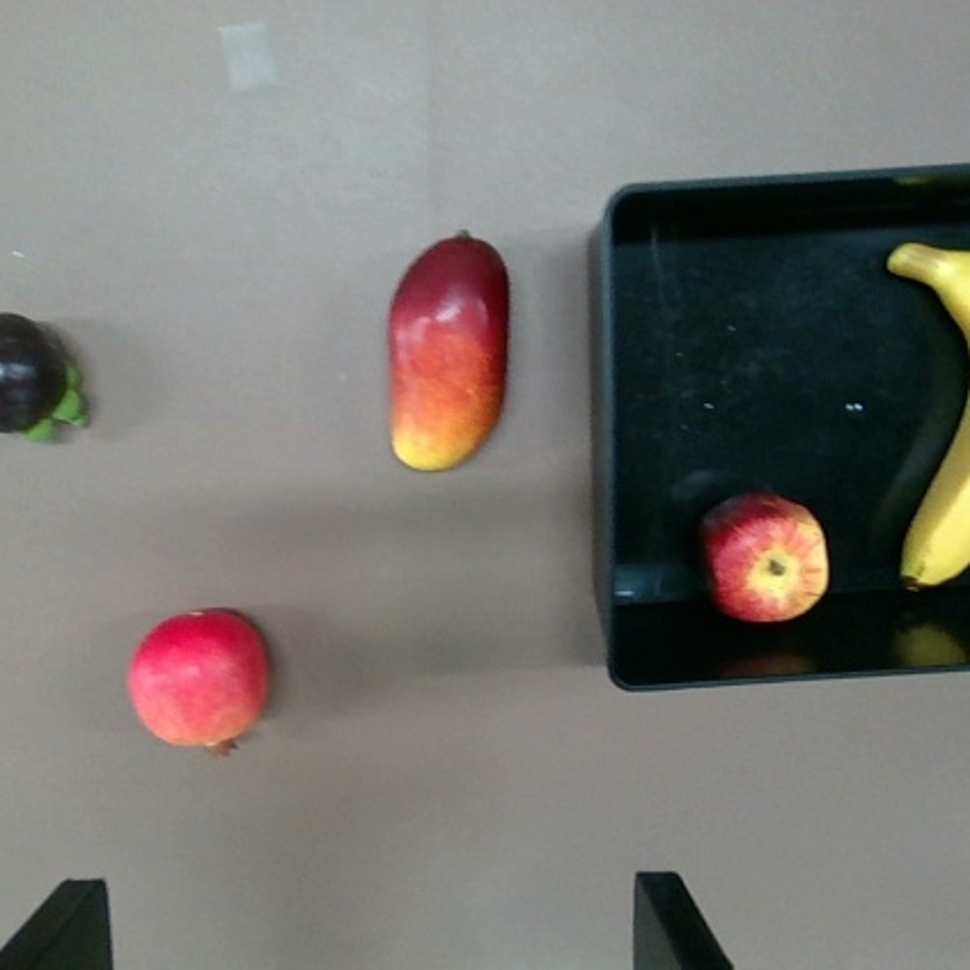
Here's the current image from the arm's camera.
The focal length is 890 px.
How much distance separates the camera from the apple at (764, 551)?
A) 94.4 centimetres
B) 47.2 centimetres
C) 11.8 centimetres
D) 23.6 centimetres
B)
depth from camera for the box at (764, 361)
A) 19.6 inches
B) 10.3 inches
A)
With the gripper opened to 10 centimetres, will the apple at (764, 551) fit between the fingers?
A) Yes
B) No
A)
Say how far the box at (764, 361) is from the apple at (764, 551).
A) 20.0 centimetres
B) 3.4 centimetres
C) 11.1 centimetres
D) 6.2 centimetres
C)
